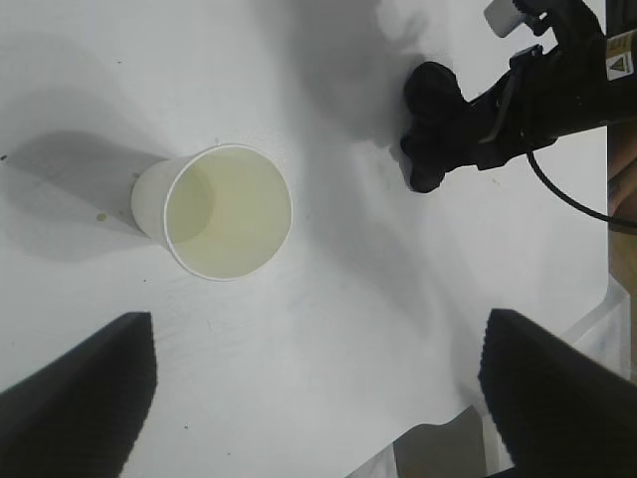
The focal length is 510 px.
The surface at column 219, row 112 is at a depth of 328 mm.
The surface at column 333, row 237 appears at a camera distance of 401 mm.
Along the camera's viewing axis, the surface at column 180, row 415 is 337 mm out.
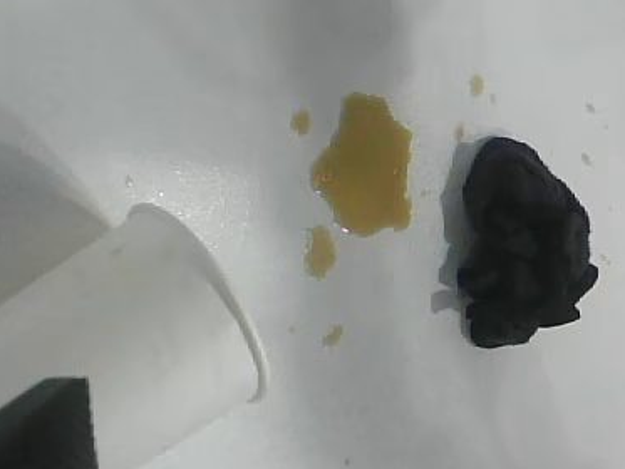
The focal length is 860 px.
The surface at column 149, row 126 is at a depth of 282 mm.
The surface at column 396, row 427 appears at a camera distance of 385 mm.
Along the camera's viewing axis, the surface at column 72, row 190 is 267 mm out.
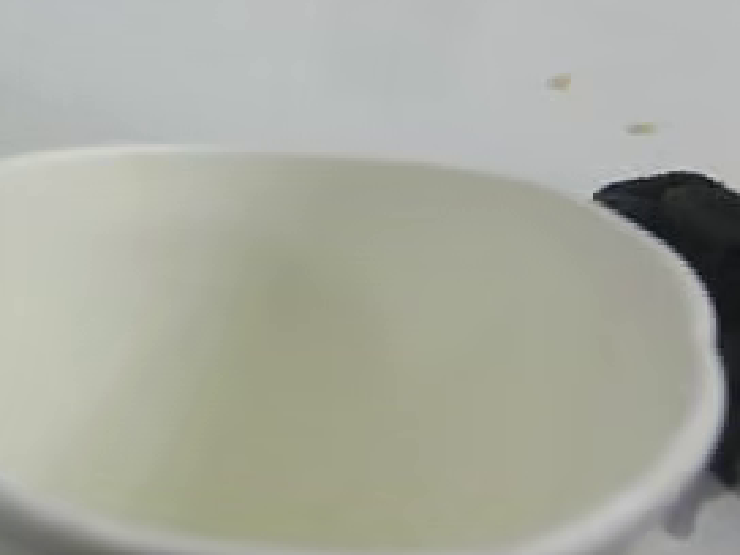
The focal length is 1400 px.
The surface at column 306, row 316 is at a depth of 132 mm.
The surface at column 180, row 452 appears at a camera distance of 135 mm.
Along the camera's viewing axis, the surface at column 363, row 463 is 132 mm out.
